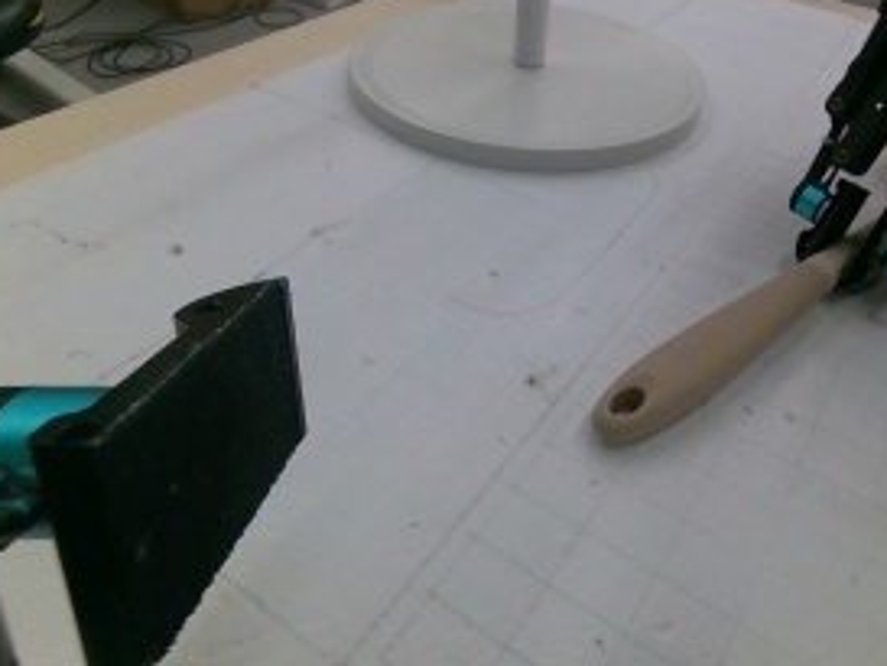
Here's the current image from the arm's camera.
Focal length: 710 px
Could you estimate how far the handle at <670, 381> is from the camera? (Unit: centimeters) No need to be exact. approximately 23 centimeters
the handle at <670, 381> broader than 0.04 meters no
